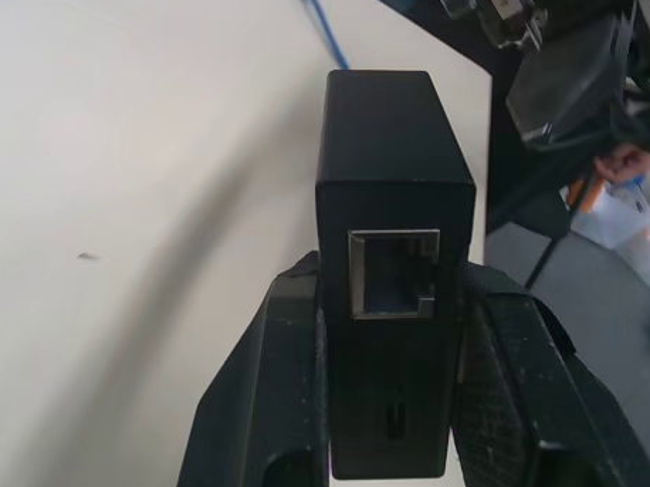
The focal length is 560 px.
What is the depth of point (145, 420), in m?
0.17
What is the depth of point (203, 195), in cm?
24.7
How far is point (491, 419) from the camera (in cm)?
6.7
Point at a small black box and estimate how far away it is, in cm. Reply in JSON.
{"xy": [396, 192], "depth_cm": 7.3}
